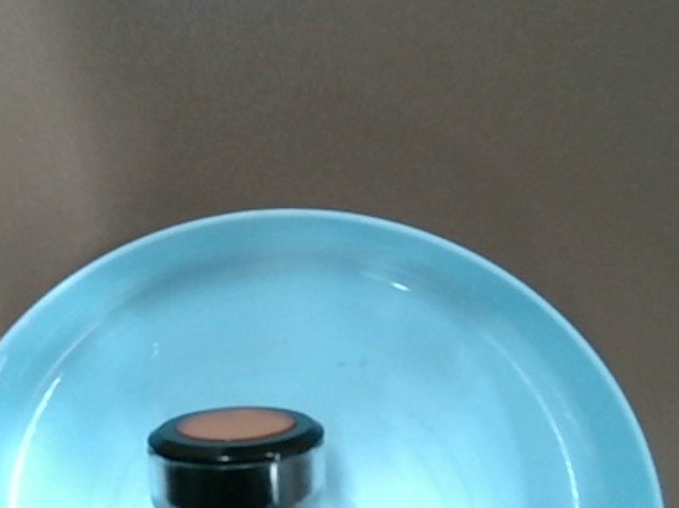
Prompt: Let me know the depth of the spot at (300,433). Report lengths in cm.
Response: 13.2cm or so.

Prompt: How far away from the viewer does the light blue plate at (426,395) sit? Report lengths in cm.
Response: The light blue plate at (426,395) sits about 17.7cm away.

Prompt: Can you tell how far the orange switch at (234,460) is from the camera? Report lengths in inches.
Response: Roughly 4.7in from the viewpoint.

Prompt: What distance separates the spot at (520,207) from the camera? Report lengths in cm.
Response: Somewhere near 18.2cm.

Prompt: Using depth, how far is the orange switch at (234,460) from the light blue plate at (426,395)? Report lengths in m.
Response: The distance is about 0.070m.

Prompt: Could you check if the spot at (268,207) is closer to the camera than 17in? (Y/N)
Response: Y.

